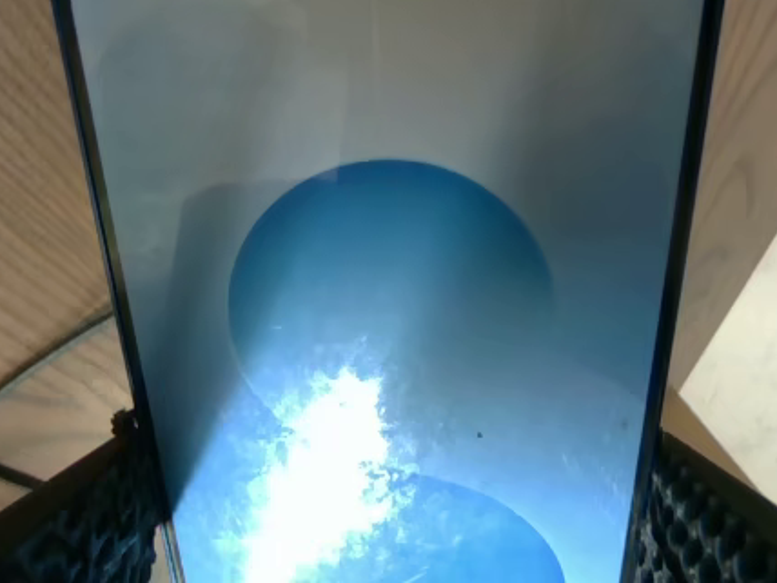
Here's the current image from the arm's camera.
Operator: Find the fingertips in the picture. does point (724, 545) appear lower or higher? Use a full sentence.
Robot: Point (724, 545) is lower in the picture.
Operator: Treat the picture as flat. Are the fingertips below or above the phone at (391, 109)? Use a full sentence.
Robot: The fingertips appear below the phone at (391, 109) in the picture.
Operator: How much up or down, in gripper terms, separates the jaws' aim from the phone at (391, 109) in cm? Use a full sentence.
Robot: Viewed through the wrist-mounted camera, the phone is displaced vertically from the gripper's boresight by 5.7 cm up.
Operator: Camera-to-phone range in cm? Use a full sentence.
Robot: In this image, the depth of the phone is roughly 7.0 cm.
